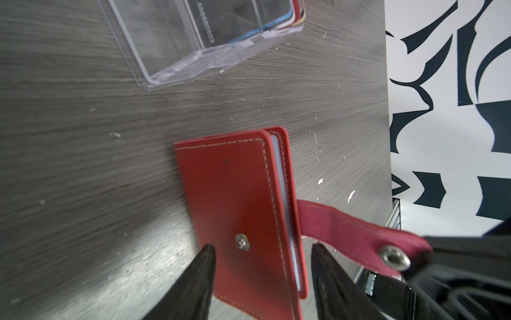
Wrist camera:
How far away from the fingertips is the red card holder located at 237,199?
Answer:
about 0.031 metres
